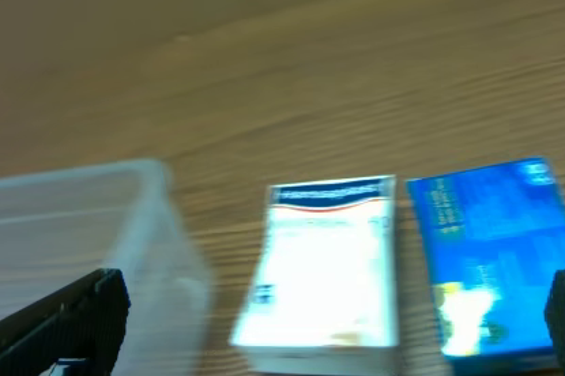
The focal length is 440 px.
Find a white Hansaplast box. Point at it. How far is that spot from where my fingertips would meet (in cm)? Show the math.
Where the fingertips would meet: at (330, 294), depth ≈ 9.5 cm
White Hansaplast box: at (317, 319), depth ≈ 21.3 cm
Ahead = object depth - fingertip depth = 21.3 - 9.5 = 11.8 cm
Right of the fingertips ≈ -0.6 cm
Down from the fingertips ≈ 5.6 cm
Distance = sqrt(ahead^2 + right^2 + down^2) = sqrt(11.8^2 + (-0.6)^2 + 5.6^2) = 13.1 cm
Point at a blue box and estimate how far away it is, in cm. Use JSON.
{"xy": [496, 228], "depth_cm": 23.4}
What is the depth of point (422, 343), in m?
0.23
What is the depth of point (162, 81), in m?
0.53
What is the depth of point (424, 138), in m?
0.34
